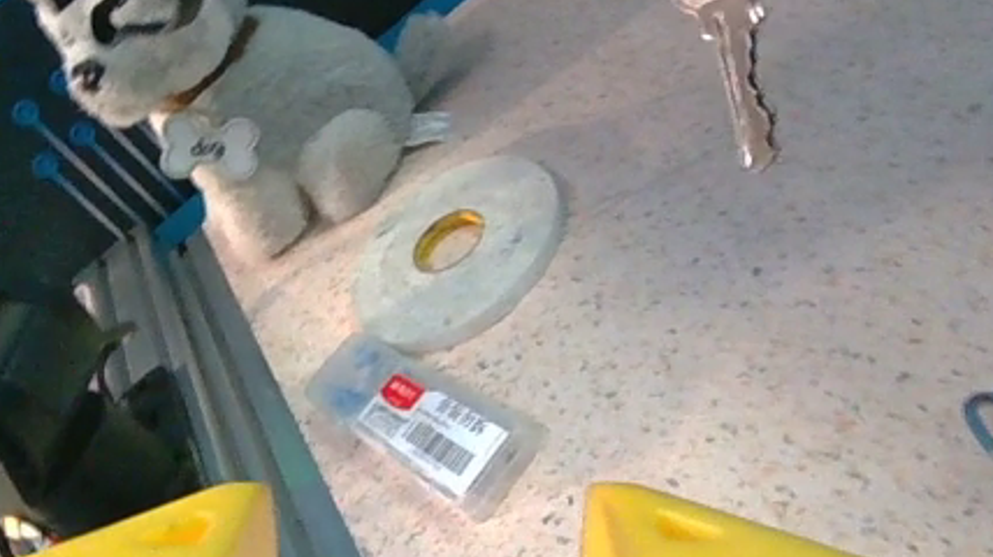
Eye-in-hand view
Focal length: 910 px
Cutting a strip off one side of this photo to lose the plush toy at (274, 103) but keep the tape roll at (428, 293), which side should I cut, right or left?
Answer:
Left
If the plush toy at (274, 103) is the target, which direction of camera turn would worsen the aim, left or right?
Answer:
Right
